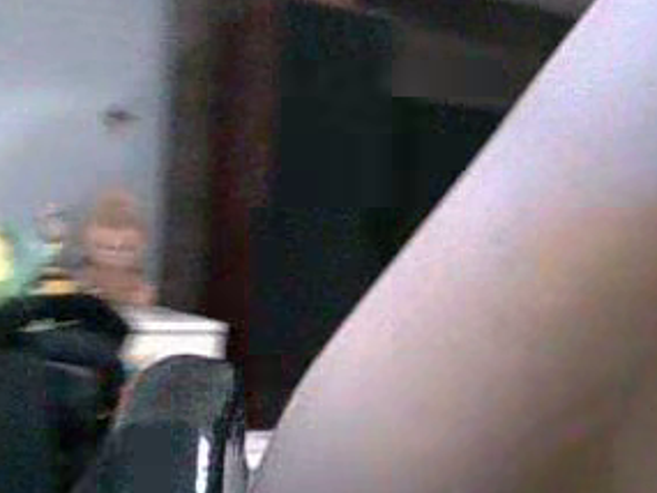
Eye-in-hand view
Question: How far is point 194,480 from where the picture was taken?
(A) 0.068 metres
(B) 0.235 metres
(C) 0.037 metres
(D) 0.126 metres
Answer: (A) 0.068 metres

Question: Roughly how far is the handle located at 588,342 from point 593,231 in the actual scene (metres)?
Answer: 0.008 metres.

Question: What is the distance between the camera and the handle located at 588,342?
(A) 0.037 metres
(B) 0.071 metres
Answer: (B) 0.071 metres

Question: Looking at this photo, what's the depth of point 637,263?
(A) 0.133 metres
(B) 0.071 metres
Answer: (B) 0.071 metres

